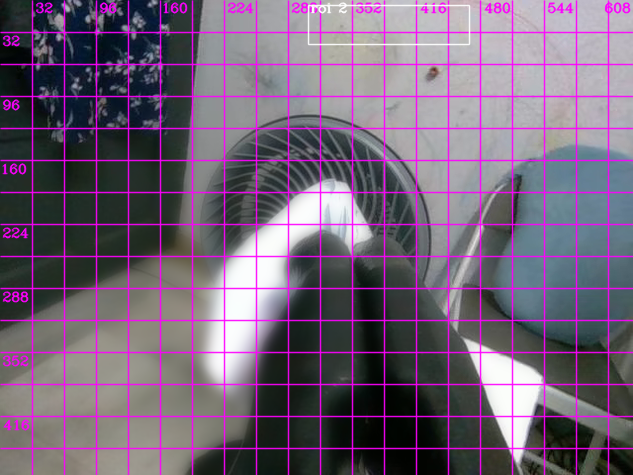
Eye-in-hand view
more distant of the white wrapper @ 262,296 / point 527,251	point 527,251
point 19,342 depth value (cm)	100.6
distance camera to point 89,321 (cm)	111.9
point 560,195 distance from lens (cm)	89.6
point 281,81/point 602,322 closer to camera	point 602,322
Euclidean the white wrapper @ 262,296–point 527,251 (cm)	93.7
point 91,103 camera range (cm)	88.0
